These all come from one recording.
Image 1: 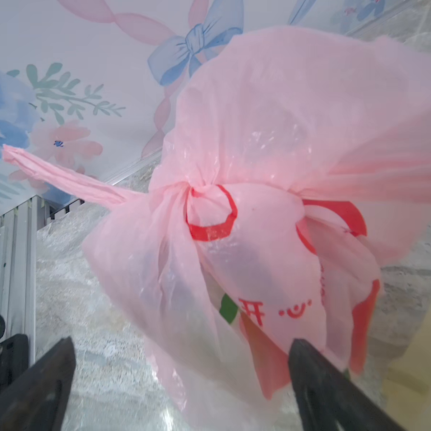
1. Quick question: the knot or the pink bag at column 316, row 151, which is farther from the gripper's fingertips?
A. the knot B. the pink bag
A
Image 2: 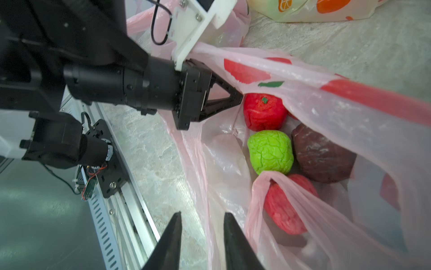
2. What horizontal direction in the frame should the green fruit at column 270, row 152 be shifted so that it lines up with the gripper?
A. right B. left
B
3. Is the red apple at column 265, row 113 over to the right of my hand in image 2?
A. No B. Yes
B
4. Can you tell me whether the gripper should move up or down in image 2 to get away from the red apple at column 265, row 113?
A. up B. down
B
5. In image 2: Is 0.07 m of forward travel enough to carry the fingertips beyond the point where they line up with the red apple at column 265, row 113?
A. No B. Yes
A
